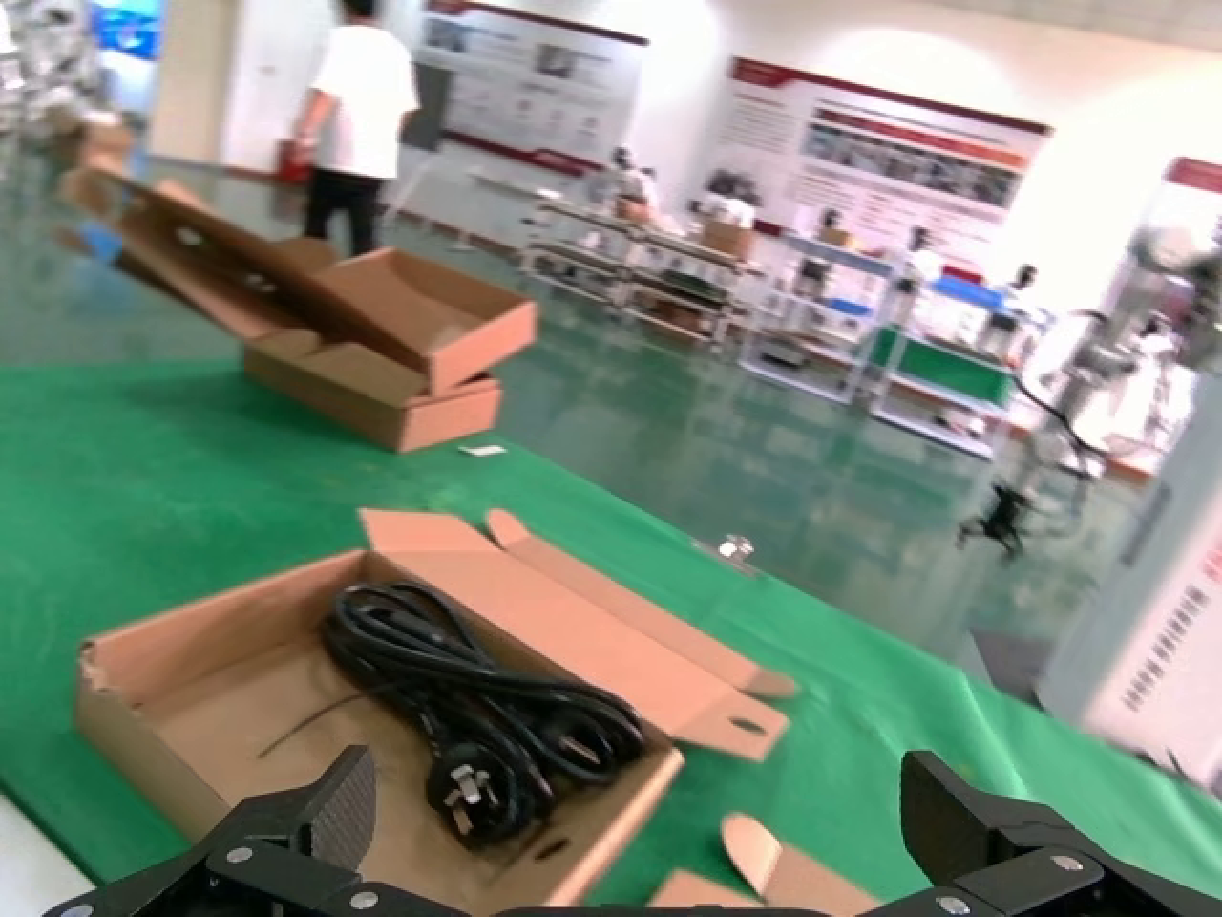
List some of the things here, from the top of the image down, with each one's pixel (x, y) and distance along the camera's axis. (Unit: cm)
white wall poster: [552, 94], 585.9 cm
white wall poster: [892, 163], 521.0 cm
brown cardboard box: [636, 213], 573.3 cm
brown cardboard box: [835, 237], 528.6 cm
brown cardboard box: [736, 241], 524.5 cm
brown cardboard box: [398, 348], 73.7 cm
brown cardboard box: [184, 702], 39.5 cm
black power cable: [505, 744], 37.3 cm

